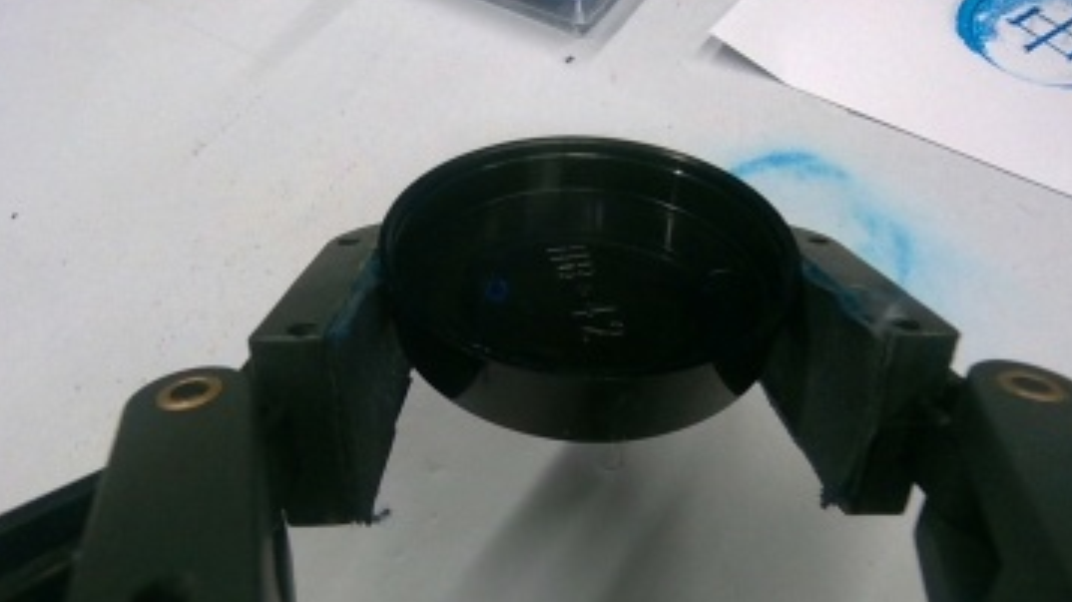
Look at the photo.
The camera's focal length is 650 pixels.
(1) The round black cap — depth, in inches? Number only.
Solution: 3.7
(2) For a two-finger grasp, how wide is the round black cap, in inches? Number only.
Solution: 1.9
